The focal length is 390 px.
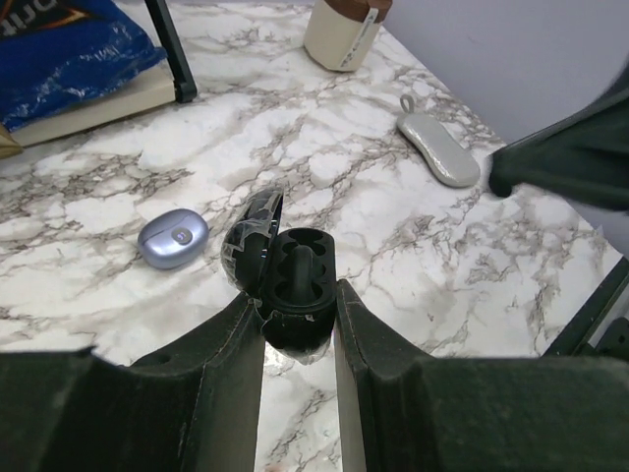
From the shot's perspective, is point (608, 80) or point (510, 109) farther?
point (510, 109)

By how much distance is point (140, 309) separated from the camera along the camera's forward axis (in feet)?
1.042

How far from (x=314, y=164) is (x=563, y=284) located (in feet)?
1.241

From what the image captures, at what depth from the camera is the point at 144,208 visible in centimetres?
37.1

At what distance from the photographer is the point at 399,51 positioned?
76.4 centimetres

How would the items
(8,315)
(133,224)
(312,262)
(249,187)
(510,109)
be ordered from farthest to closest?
(510,109)
(249,187)
(133,224)
(8,315)
(312,262)

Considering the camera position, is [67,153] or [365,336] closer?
[365,336]

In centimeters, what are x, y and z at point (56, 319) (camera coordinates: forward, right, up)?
(29.2, -20.0, -6.0)

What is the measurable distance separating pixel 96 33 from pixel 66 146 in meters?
0.111

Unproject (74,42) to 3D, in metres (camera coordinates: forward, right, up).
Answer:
(0.349, -0.223, 0.182)

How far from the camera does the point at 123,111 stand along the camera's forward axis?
407 millimetres

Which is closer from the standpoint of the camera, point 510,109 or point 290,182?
point 290,182

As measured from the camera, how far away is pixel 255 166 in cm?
45.3

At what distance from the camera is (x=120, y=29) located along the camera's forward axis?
0.362 metres

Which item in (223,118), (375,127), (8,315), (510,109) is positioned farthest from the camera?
(510,109)

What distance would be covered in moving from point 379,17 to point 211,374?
2.056ft

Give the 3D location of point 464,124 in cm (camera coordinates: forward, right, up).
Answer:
(68.5, 26.3, 20.8)

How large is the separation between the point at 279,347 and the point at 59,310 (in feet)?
0.855

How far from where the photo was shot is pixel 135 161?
39.9 cm

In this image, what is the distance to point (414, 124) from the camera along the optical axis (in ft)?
1.946

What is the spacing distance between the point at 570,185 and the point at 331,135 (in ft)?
1.228

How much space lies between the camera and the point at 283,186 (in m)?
0.451

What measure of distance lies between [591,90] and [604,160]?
1.797ft
